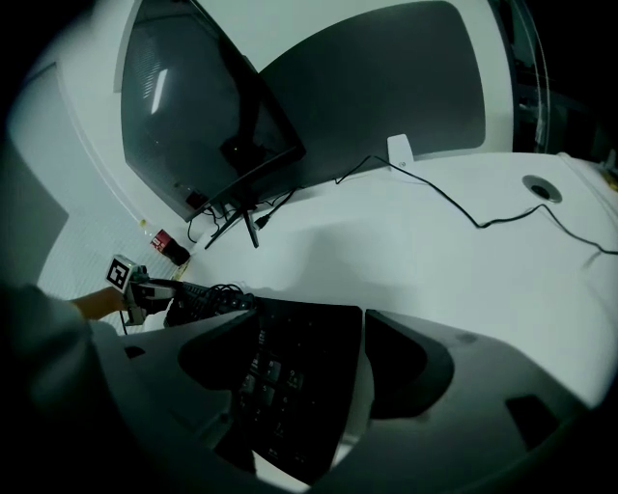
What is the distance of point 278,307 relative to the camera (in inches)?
5.10

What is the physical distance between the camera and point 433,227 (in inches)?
5.04

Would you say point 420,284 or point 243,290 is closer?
point 420,284

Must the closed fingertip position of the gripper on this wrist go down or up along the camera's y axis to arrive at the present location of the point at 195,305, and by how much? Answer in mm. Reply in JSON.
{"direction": "down", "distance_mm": 51}

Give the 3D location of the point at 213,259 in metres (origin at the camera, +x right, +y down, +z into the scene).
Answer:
(-0.264, 0.043, 0.357)

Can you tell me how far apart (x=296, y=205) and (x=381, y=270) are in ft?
0.785

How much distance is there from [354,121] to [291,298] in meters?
0.284

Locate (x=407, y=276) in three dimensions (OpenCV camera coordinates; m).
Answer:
(0.085, 0.029, 0.113)

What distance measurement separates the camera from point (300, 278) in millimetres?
172

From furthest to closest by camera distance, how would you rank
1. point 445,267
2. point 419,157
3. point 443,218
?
point 419,157
point 443,218
point 445,267

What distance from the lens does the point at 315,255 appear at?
0.612ft

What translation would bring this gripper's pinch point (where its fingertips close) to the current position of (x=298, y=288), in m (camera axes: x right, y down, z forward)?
(-0.006, -0.002, 0.057)

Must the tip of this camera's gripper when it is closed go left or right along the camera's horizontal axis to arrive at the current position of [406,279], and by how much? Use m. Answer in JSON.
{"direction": "right", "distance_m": 0.090}

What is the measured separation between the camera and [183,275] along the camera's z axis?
1.373ft

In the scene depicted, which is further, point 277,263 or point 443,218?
point 277,263

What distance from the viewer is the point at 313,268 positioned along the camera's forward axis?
0.173 metres

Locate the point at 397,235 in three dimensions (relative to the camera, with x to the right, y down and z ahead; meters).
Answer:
(0.094, -0.008, 0.145)

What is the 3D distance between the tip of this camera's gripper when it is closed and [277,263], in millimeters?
115

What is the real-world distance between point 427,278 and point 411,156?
0.710ft

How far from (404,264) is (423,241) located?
3.4 cm

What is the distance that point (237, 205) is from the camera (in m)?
0.471

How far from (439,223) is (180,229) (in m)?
0.945

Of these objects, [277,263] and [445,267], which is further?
[277,263]

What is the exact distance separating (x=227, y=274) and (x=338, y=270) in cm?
22.6

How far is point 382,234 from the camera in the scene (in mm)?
156

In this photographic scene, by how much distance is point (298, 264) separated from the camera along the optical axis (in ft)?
0.621

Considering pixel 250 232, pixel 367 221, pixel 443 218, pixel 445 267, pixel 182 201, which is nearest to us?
pixel 445 267
